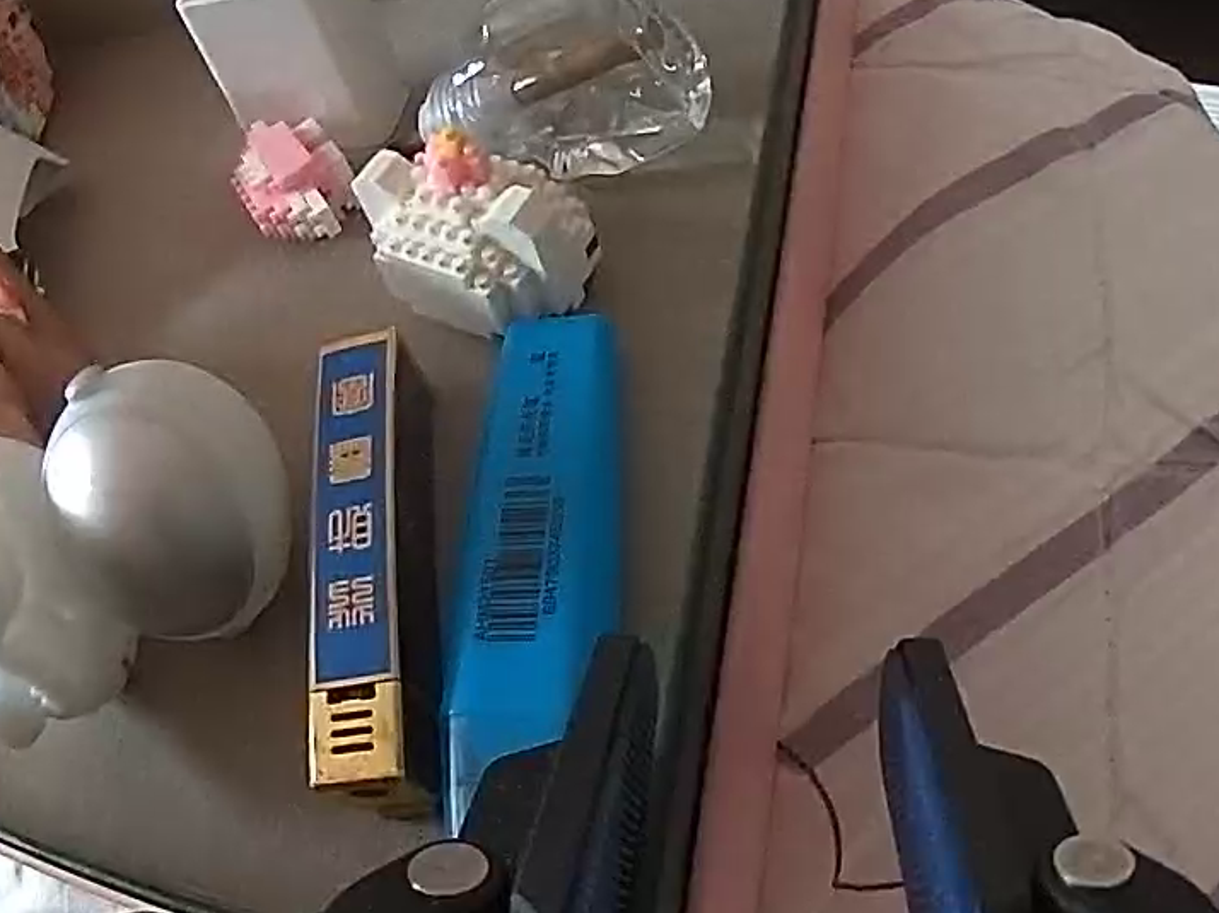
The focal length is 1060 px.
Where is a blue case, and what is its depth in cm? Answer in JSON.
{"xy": [526, 540], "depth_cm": 15.7}
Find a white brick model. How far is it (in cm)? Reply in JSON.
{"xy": [470, 227], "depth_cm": 17.9}
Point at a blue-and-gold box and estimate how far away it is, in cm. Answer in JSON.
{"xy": [350, 557], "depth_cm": 15.2}
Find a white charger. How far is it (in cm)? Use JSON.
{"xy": [285, 26], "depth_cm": 20.0}
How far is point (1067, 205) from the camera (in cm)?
20.0
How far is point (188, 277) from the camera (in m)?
0.216
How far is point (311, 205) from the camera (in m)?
0.202
